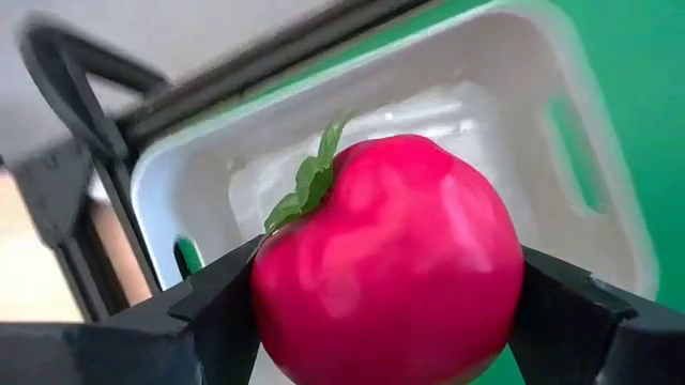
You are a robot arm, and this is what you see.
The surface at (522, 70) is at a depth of one hundred sixty millimetres.
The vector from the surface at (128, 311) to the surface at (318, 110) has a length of one hundred thirty-five millimetres.
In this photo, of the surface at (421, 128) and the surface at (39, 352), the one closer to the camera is the surface at (39, 352).
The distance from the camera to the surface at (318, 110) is one hundred seventy-eight millimetres.
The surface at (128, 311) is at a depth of sixty-two millimetres.
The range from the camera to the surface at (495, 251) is seventy-two millimetres.
